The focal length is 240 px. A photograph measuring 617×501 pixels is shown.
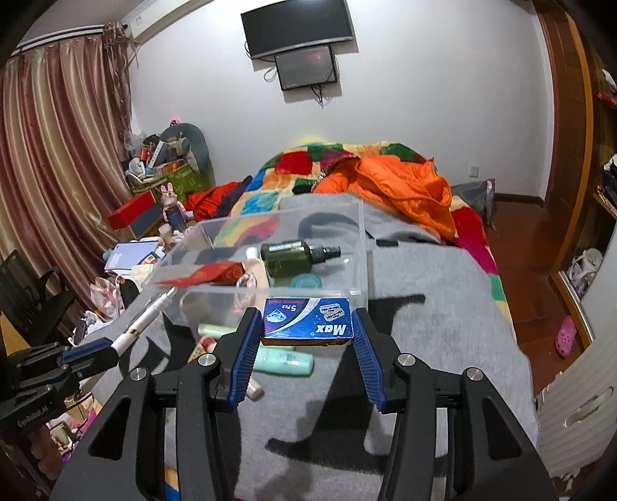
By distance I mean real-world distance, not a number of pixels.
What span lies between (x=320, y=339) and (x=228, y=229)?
28.7 centimetres

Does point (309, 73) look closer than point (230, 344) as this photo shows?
No

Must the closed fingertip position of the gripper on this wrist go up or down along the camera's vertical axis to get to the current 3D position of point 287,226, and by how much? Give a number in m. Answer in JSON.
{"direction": "up", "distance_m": 0.078}

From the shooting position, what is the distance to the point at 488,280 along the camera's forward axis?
26.9 centimetres

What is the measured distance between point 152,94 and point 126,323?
226.1 centimetres

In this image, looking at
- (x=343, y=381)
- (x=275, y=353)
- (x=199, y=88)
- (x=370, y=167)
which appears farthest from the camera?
(x=199, y=88)

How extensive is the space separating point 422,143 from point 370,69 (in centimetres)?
67.7

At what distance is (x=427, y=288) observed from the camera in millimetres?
244

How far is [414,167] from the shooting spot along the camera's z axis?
0.696 metres

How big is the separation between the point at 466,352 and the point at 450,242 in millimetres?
449

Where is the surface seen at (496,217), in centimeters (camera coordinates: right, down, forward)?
(149.7, -29.4, 138.2)

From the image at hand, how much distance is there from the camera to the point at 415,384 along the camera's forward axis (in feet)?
0.204

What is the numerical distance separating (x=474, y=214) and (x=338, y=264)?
0.593 m

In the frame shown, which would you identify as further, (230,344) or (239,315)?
(239,315)

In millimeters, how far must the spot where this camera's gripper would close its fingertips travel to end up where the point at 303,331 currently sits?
12

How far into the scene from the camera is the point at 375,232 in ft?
1.514

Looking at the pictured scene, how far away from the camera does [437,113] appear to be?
130.5 cm

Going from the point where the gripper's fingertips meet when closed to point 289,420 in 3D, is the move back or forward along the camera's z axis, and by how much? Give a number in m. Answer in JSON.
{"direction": "forward", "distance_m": 0.031}

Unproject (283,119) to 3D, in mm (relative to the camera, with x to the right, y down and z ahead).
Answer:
(-156, -1028, 1586)

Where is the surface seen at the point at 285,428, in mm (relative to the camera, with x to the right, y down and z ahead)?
(-15, 139, 154)

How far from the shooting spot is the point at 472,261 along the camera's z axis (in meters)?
0.288

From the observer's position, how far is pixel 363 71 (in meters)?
1.244

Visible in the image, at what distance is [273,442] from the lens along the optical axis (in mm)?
144

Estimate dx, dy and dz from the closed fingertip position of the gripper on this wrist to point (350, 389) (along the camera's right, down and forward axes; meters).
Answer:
(0.038, 0.077, 0.048)

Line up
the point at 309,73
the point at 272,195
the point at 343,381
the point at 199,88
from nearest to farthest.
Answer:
the point at 343,381 < the point at 272,195 < the point at 309,73 < the point at 199,88

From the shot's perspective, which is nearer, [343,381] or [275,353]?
[343,381]

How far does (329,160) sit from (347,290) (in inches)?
32.04
